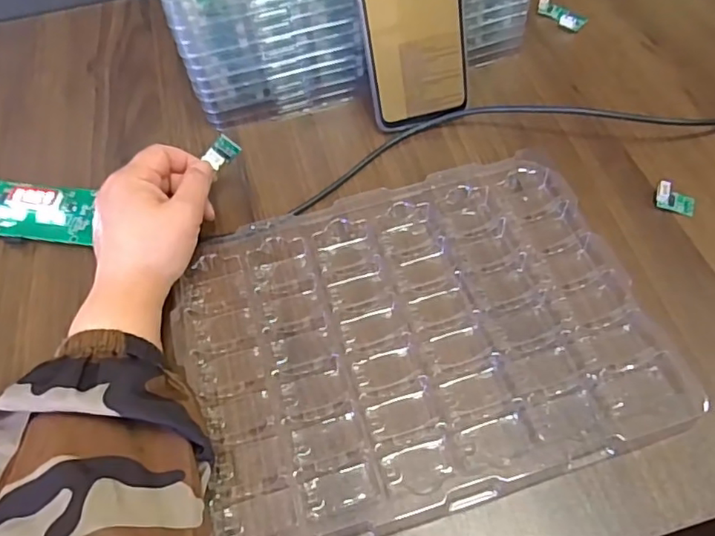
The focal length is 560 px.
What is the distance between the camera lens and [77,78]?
51.4 cm

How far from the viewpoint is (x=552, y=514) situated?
0.293 m

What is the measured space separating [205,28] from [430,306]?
25.9 centimetres

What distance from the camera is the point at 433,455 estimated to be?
311 mm

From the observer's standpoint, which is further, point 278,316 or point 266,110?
point 266,110

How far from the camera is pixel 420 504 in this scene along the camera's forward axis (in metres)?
0.299

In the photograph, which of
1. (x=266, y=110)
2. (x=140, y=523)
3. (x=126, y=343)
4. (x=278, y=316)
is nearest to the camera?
(x=140, y=523)

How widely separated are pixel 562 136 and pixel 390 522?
12.15 inches

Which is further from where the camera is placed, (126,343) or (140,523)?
(126,343)

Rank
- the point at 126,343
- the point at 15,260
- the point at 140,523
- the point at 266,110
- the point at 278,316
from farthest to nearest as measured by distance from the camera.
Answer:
the point at 266,110
the point at 15,260
the point at 278,316
the point at 126,343
the point at 140,523

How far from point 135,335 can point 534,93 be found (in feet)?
1.184

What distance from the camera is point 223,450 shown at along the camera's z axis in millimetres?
321

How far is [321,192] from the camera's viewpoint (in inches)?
16.69

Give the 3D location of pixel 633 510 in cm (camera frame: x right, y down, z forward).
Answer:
(14.6, 12.8, 29.0)

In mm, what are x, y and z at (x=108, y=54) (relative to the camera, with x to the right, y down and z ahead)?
(-231, -198, 531)

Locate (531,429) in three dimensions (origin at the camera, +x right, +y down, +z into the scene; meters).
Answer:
(0.100, 0.092, 0.315)

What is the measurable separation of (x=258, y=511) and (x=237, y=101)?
319 millimetres

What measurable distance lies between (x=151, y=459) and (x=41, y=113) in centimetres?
35.6

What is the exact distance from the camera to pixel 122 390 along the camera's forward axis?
27.7 cm

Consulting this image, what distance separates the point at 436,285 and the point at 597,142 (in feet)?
0.604

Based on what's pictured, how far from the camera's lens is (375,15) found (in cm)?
40.0

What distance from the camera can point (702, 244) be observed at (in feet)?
1.233
